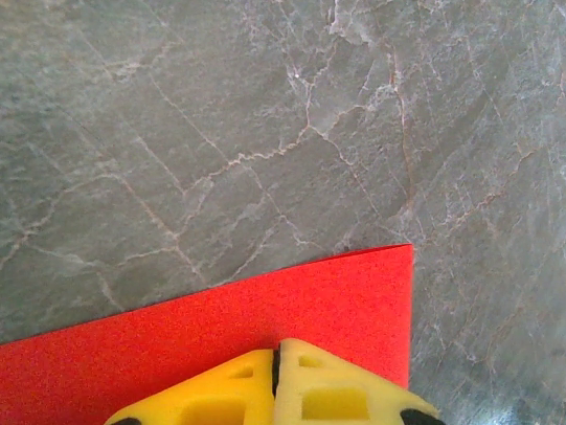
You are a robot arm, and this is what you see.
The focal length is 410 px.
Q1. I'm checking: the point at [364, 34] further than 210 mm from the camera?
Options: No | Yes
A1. No

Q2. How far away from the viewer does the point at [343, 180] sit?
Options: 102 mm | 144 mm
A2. 102 mm

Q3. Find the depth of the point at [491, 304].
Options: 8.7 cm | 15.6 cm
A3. 15.6 cm

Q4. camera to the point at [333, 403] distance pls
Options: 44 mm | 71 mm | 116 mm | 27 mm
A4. 71 mm

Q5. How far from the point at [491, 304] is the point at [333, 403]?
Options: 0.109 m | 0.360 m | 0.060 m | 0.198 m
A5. 0.109 m

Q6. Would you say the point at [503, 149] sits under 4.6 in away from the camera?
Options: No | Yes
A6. No

